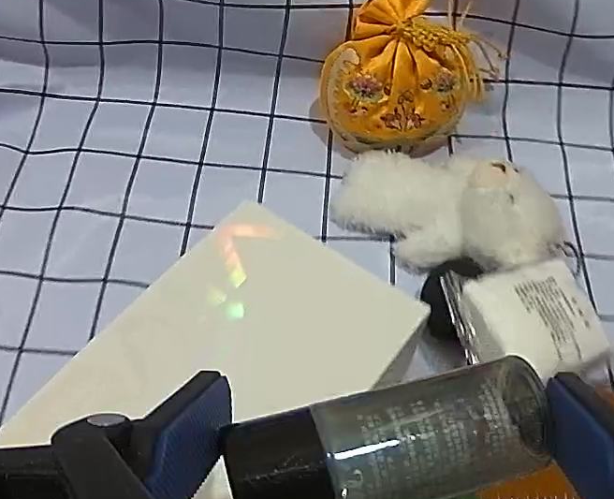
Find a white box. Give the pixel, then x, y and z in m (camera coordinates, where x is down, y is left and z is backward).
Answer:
[238,334], at (0.031, 0.025, -0.253)

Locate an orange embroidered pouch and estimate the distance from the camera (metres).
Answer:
(399, 88), 0.347 metres

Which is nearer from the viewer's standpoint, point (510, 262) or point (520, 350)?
point (520, 350)

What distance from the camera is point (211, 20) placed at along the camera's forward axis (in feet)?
1.173

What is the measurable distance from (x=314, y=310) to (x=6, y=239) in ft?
0.576

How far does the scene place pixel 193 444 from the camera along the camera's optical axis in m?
0.126

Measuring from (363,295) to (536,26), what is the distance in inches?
8.13

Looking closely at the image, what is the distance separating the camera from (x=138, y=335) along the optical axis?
0.813 feet

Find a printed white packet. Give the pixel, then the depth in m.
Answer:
(542, 316), 0.269 m

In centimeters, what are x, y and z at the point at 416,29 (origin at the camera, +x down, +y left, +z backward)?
(-11.1, -5.4, -33.8)

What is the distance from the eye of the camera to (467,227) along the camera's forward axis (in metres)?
0.320

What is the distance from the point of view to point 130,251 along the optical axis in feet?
1.102

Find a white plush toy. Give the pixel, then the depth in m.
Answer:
(452, 213), 0.327 m

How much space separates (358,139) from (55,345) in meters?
0.186

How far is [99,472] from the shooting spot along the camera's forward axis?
0.282 ft

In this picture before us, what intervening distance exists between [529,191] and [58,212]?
9.29 inches

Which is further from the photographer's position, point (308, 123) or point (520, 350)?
point (308, 123)

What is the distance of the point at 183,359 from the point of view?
24.4cm

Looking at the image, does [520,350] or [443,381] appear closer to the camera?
[443,381]

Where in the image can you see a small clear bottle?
(394, 460)

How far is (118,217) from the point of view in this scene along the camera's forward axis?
0.346 m

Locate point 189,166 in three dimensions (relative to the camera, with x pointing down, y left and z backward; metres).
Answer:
(-0.044, 0.063, -0.370)
